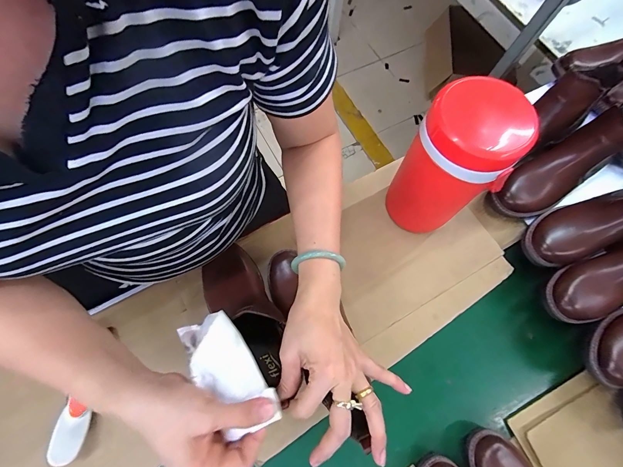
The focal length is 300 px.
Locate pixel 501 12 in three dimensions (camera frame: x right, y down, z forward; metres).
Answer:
(0.521, -0.604, 0.821)

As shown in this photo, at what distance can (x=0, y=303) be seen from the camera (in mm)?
267

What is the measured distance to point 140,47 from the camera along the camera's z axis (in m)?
0.159

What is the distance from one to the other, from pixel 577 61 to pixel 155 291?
3.048ft

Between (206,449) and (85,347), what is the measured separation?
0.462 ft

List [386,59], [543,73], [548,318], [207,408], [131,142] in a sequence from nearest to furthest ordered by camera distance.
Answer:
[131,142] → [207,408] → [548,318] → [543,73] → [386,59]

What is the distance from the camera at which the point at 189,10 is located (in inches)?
6.31

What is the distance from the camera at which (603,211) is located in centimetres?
48.3

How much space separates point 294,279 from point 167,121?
0.989 feet

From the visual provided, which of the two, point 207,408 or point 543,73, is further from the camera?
point 543,73

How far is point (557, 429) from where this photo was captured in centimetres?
47.4

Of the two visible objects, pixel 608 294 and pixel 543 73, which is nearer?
pixel 608 294

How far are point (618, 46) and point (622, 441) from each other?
713 millimetres

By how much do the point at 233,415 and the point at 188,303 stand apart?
27.9cm

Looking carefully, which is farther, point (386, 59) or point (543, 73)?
point (386, 59)

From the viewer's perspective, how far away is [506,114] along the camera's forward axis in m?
0.340

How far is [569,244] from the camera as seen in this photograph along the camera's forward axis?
479mm

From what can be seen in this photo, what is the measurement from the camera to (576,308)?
18.32 inches

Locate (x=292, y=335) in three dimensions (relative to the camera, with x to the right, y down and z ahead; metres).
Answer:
(-0.018, 0.098, 0.288)

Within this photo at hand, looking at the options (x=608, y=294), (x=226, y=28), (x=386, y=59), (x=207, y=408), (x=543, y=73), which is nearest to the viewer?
(x=226, y=28)

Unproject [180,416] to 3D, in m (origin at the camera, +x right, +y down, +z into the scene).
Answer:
(-0.103, 0.143, 0.234)

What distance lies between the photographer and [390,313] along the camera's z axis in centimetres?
48.9

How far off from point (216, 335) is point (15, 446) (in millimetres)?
418
